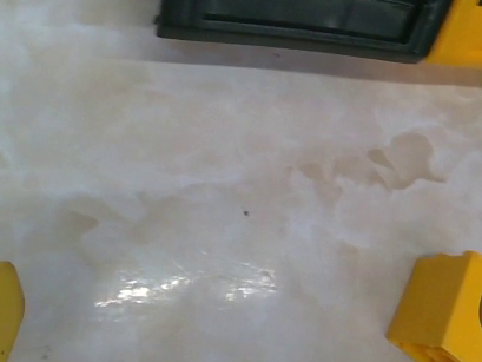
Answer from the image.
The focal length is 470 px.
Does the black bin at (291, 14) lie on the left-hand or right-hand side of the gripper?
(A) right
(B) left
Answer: A
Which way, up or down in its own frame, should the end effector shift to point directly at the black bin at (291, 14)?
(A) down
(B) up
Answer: B
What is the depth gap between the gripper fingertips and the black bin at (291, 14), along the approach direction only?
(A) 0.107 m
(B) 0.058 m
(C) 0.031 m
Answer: A
